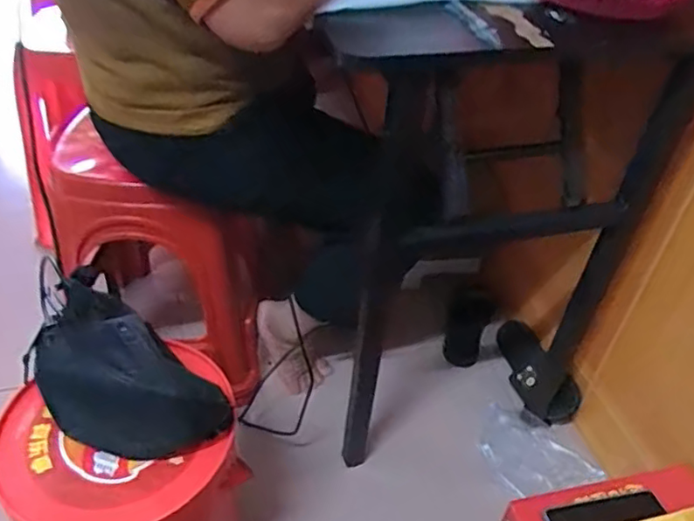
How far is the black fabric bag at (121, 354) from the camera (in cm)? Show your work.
Edges: (41, 269), (218, 435)
Real size ~ 27.9 cm
Size in pixels = sqrt((218 - 41)**2 + (435 - 269)**2) = 243 px
Focal length ~ 610 px
Depth = focal length * real size / size in pixels = 610 * 27.9 / 243 = 70.0 cm
